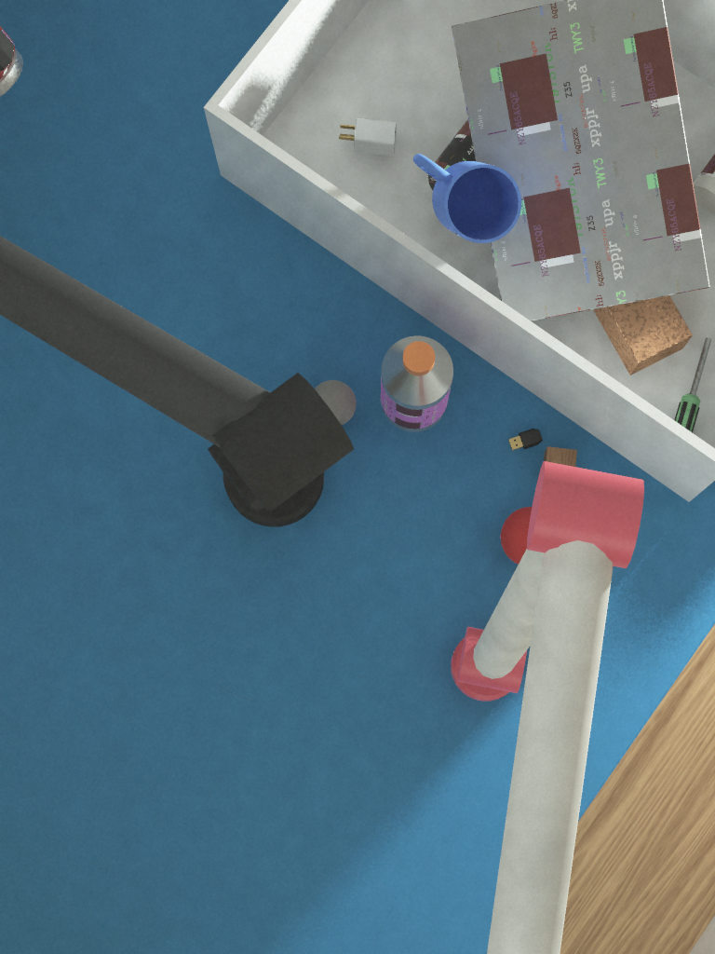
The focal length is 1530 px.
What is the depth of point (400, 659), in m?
1.53
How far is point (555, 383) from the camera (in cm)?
150.3
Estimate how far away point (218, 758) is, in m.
1.52
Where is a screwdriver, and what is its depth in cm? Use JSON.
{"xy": [690, 400], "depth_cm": 155.7}
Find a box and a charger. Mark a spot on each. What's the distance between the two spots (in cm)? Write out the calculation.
Box: pixel (644, 331), depth ≈ 153.9 cm
Charger: pixel (372, 136), depth ≈ 159.8 cm
Difference in the image plane ≈ 34.4 cm
Depth difference = 159.8 − 153.9 = 5.9 cm
Straight-line distance = √(difference in the image plane² + depth difference²) = √(34.4² + 5.9²) = 34.9 cm
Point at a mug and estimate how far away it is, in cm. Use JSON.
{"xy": [474, 198], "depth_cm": 148.3}
